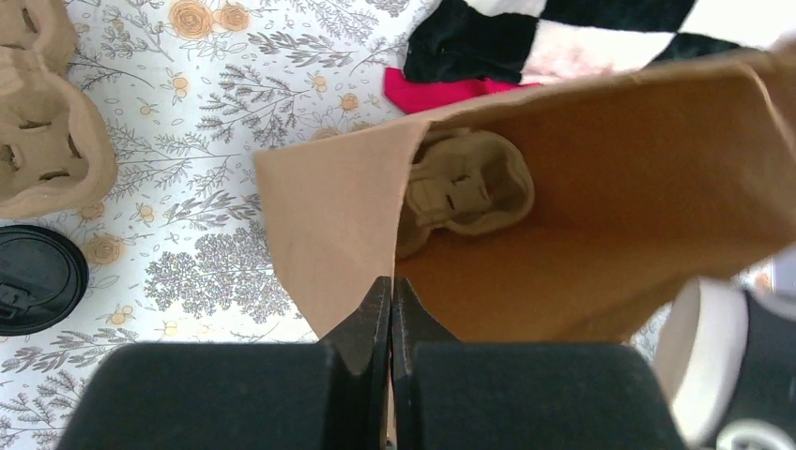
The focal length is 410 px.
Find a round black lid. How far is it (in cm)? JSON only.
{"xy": [42, 262], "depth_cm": 34.7}
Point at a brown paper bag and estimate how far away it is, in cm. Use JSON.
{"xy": [656, 145], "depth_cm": 29.5}
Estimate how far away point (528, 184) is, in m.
0.405
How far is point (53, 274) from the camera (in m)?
0.351
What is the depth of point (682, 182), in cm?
28.4
